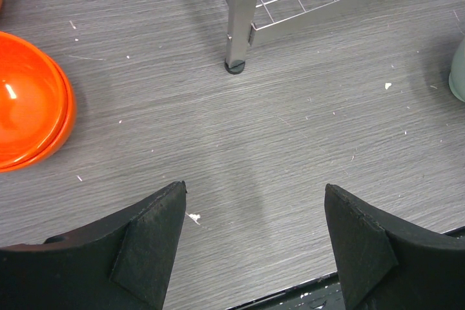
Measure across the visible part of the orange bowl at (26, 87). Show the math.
Actual span ~ 9.5 cm
Edges: (27, 42), (27, 161)
Span in the image = 161 - 42 = 119 px
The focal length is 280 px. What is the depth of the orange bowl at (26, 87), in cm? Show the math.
Distance = focal length * actual span / span in the image = 280 * 9.5 / 119 = 22.4 cm
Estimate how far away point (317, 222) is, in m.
0.309
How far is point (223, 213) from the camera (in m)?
0.295
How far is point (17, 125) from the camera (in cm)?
24.1
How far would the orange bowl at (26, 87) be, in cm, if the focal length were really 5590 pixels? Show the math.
Distance = focal length * actual span / span in the image = 5590 * 9.5 / 119 = 446.3 cm
